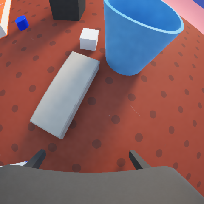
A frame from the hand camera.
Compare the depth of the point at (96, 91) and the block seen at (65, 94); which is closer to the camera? The block seen at (65, 94) is closer to the camera.
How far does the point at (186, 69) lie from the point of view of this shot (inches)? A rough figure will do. Roughly 7 in from the viewpoint.
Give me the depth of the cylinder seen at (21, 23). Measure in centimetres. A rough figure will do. It's roughly 15 cm from the lens.
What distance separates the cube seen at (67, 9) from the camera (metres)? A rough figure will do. Looks like 0.16 m.
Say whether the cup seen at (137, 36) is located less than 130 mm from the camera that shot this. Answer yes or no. Yes.
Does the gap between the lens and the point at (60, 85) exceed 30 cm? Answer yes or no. No.
